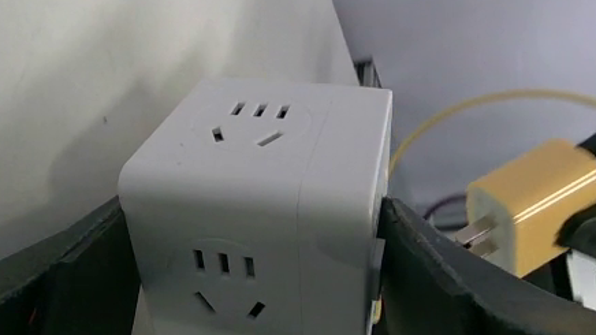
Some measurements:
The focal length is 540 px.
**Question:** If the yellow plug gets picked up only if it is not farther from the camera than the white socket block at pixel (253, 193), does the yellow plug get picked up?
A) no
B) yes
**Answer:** A

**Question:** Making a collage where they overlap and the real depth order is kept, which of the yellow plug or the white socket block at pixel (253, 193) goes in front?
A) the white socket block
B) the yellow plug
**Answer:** A

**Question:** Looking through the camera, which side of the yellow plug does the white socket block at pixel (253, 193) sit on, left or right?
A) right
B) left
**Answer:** B

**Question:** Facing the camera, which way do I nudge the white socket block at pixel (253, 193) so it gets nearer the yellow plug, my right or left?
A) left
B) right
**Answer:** A

